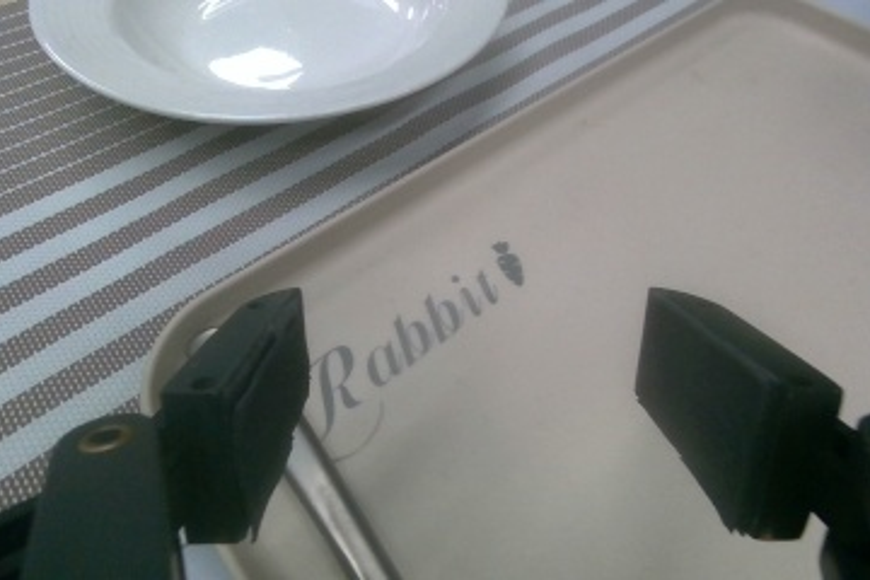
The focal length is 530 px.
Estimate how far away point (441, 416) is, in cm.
16.1
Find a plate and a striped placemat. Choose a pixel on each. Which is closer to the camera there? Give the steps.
Plate: pixel (218, 61), depth: about 24.7 cm
Striped placemat: pixel (93, 206), depth: about 20.3 cm
Compare the depths: 20.3 < 24.7
Closer to the camera: striped placemat
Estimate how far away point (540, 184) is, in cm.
21.6
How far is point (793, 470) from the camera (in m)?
0.070
